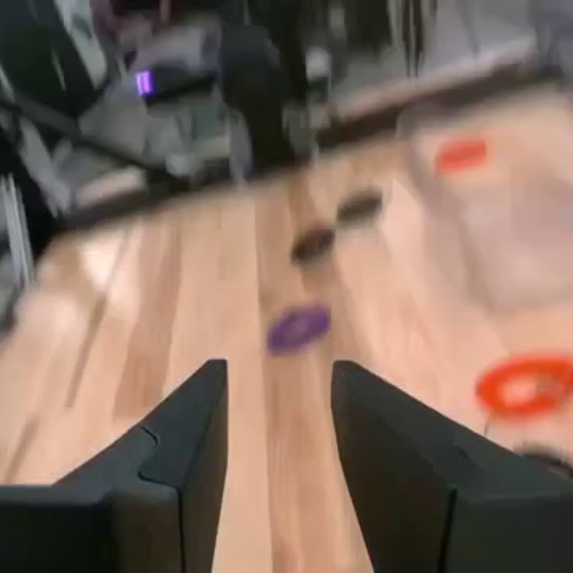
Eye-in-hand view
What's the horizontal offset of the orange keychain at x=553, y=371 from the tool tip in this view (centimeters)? Right by 19.2 cm.
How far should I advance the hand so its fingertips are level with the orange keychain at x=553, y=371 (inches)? 7.5 in.
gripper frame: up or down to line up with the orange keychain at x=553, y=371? Down.
